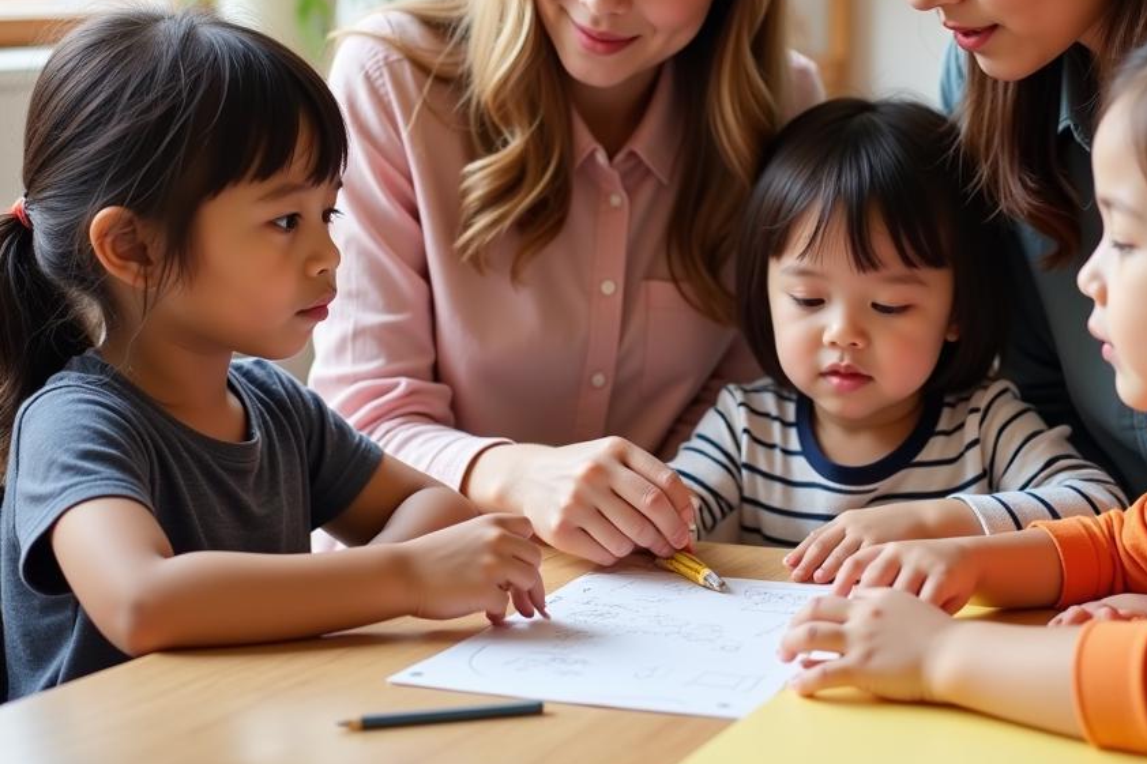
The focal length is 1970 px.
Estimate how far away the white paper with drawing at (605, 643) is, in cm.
121.6
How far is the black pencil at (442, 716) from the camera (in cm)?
107.0
